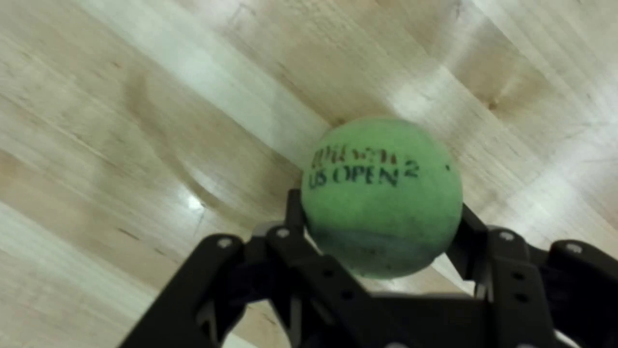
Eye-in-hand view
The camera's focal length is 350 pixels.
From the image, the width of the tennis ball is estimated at 5.8 cm.
